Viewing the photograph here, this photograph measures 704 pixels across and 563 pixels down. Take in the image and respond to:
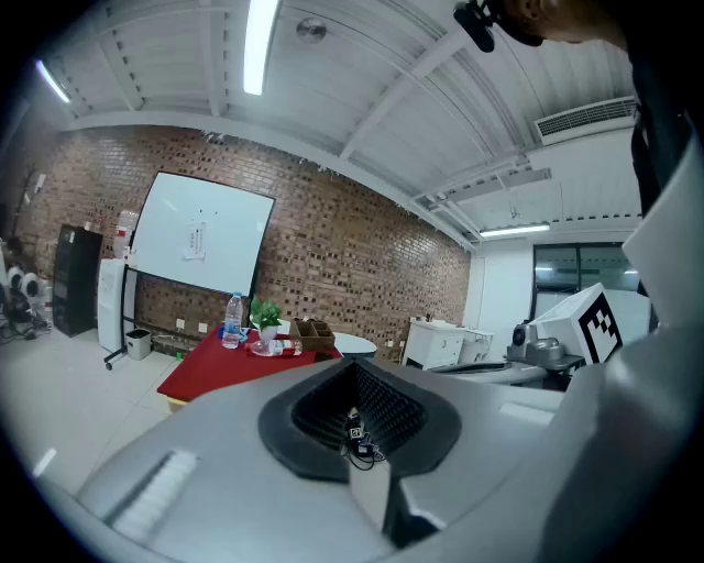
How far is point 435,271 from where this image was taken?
2.809m

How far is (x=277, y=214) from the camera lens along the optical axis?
5.367ft

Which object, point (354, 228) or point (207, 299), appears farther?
point (354, 228)

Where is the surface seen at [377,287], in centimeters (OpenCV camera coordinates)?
(35.0, 10.6, 223.3)

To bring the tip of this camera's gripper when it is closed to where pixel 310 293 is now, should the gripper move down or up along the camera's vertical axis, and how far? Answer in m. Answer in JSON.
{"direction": "down", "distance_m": 0.096}

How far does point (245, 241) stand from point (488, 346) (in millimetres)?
4190

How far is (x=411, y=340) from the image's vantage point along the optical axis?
2456mm

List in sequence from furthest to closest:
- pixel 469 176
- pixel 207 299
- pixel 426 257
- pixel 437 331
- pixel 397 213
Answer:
1. pixel 426 257
2. pixel 397 213
3. pixel 437 331
4. pixel 469 176
5. pixel 207 299

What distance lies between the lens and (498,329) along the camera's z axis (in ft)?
8.913

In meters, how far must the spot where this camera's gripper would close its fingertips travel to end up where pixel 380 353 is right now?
2.459

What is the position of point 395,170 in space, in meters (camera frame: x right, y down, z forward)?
(0.660, -1.659, 2.221)

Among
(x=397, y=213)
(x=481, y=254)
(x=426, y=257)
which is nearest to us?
(x=397, y=213)

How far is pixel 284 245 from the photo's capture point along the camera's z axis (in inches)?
66.22

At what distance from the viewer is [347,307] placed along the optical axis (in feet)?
6.671

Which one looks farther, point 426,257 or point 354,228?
point 426,257

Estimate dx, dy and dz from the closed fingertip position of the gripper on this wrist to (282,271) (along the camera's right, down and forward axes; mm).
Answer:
(-747, -146, 1568)

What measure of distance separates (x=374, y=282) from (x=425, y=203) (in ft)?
5.803

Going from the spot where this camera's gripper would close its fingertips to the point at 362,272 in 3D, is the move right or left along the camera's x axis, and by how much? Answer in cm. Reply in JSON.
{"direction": "right", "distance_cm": 12.5}

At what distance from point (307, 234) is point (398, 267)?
1374 millimetres

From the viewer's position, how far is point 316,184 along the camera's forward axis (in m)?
1.812

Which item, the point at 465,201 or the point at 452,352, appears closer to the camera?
the point at 465,201

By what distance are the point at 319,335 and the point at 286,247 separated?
3.858 feet

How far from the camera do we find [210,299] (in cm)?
136.7

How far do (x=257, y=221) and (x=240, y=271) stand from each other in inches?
17.81

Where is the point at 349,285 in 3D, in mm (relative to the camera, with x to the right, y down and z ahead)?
(-35, 69, 2037)

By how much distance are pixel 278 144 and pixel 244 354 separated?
2218 millimetres

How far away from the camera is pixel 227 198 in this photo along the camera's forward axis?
1148mm
